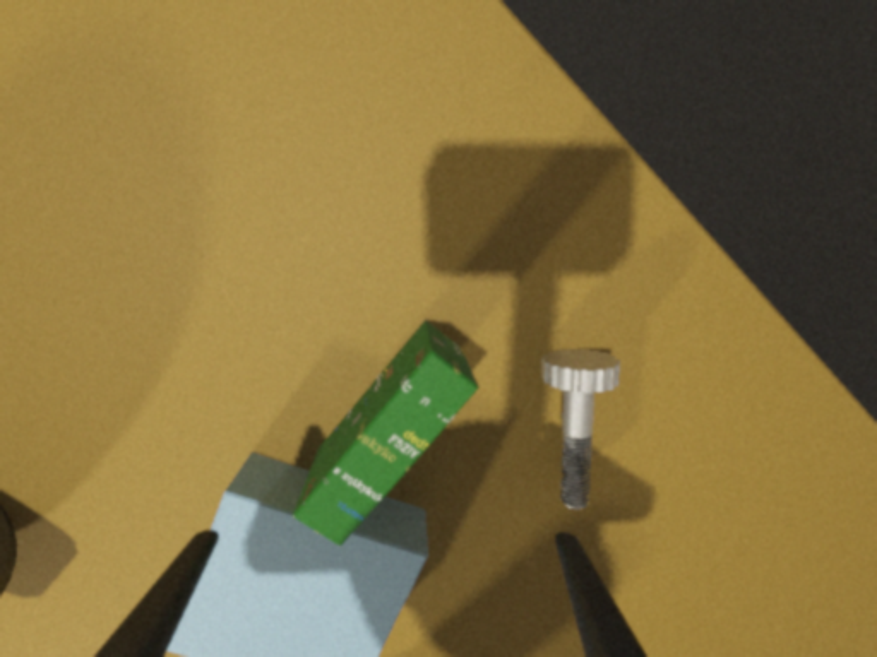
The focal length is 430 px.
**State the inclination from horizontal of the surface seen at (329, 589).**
0 deg

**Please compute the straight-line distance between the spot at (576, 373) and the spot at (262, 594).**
5.7 inches

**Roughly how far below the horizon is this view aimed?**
76 deg

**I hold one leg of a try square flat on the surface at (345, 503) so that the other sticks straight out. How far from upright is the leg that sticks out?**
0 deg

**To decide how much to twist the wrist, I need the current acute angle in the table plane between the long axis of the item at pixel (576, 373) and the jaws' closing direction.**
87 deg

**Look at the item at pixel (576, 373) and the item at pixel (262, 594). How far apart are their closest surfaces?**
2.3 inches

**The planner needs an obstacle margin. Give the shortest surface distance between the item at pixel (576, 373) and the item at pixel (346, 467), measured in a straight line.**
1.2 inches

